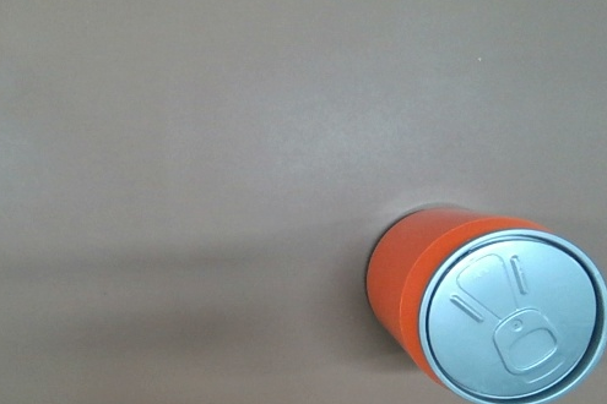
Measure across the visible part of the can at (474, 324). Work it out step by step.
Real size ≈ 16.2 cm
Opposite edges: (440, 382), (534, 223)
Apparent size = √((534 − 440)² + (382 − 223)²) = 185 px
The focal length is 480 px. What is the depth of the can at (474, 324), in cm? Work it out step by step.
Depth = focal length × real size ÷ apparent size = 480 × 16.2 ÷ 185 = 42.0 cm
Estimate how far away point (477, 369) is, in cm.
42.6
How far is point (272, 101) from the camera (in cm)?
59.2
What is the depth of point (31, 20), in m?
0.595
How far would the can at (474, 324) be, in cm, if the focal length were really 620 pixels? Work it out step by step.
Depth = focal length × real size ÷ apparent size = 620 × 16.2 ÷ 185 = 54.3 cm
